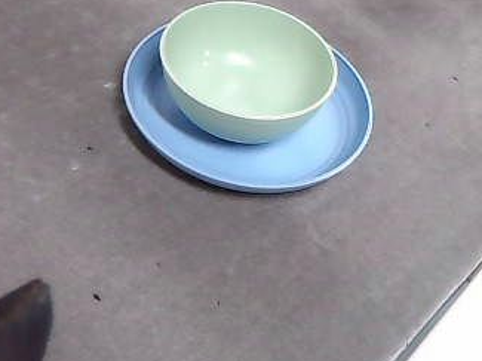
Estimate the distance between the fingertips and the blue plate at (300, 161). Give it in meters. Reply in plain English. -> The blue plate at (300, 161) is located 0.397 m from the end effector's fingertips.
